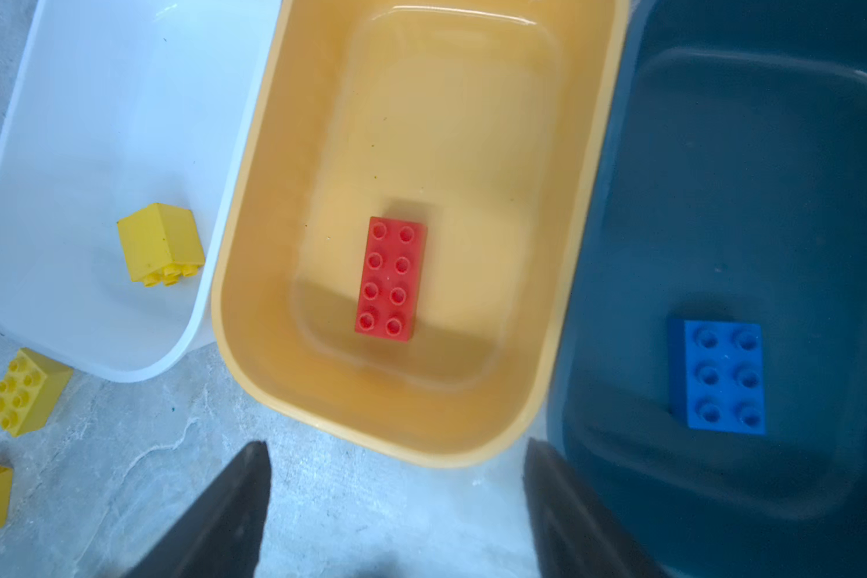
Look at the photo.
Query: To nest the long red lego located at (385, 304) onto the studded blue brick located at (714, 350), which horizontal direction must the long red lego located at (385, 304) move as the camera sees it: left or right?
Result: right
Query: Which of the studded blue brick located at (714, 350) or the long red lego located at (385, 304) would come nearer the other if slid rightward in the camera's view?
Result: the long red lego
